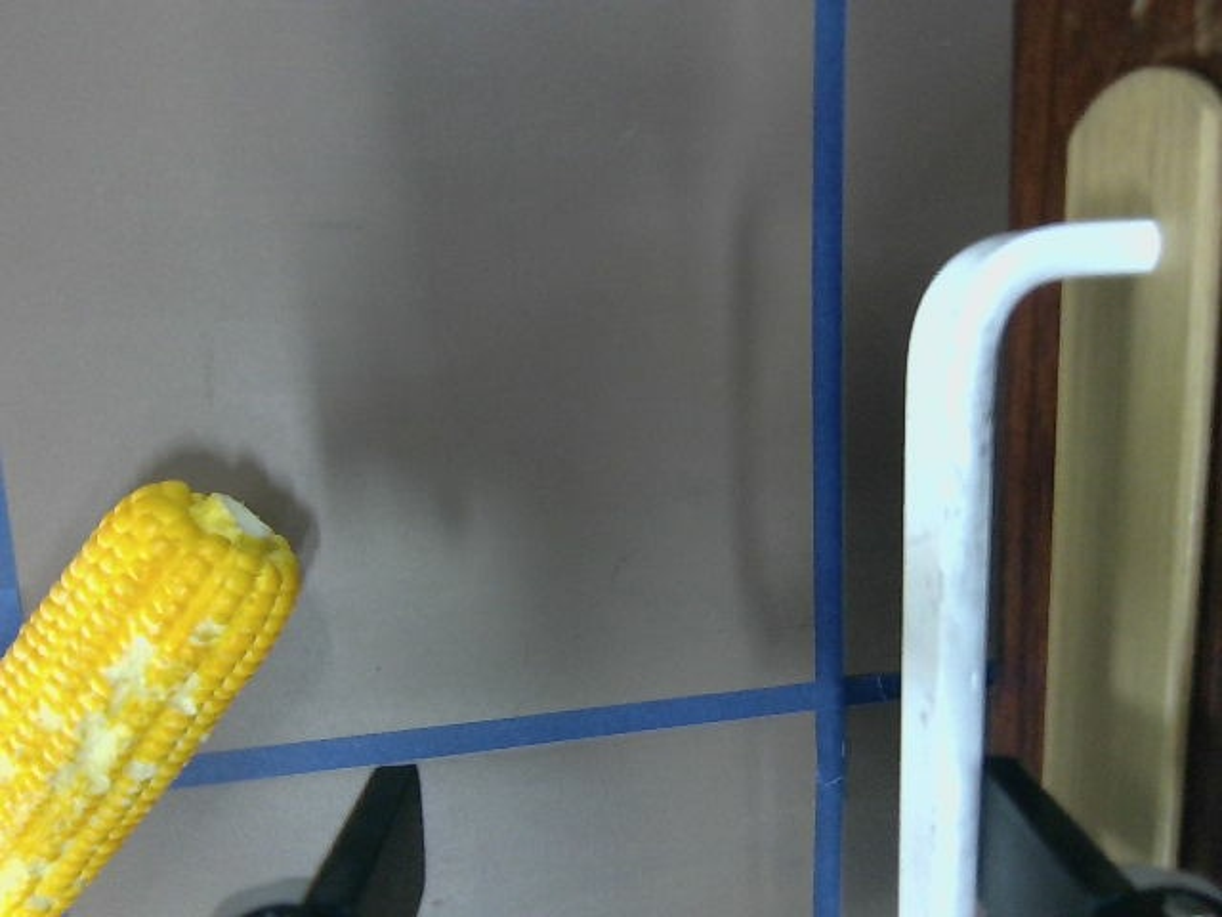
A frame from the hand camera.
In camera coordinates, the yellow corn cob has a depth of 208mm.
